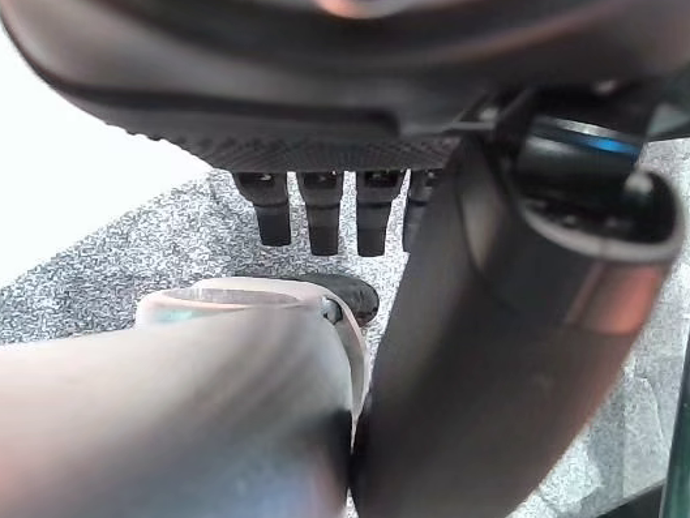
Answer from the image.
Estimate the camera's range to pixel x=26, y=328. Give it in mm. 427 mm
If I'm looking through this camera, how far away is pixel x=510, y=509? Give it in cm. 8.0 cm
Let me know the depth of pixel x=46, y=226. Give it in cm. 43.7 cm
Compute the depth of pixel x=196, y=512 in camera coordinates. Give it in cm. 6.3 cm
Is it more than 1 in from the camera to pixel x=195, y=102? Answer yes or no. yes
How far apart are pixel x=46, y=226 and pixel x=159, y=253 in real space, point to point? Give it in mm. 125 mm
